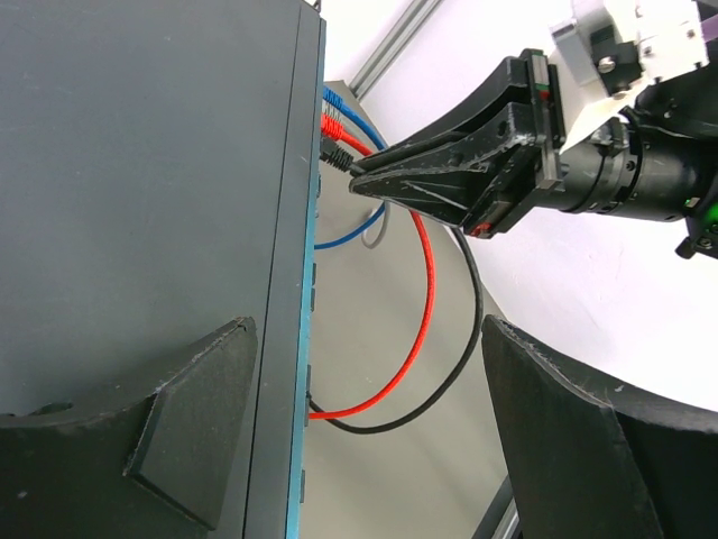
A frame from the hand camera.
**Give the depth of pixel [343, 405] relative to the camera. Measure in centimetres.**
53.3 cm

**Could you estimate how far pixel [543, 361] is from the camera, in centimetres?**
10.0 cm

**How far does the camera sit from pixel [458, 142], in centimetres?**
24.9 cm

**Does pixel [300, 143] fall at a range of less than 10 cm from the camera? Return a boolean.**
false

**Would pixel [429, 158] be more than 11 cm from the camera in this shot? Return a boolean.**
true

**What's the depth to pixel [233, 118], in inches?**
8.2 in

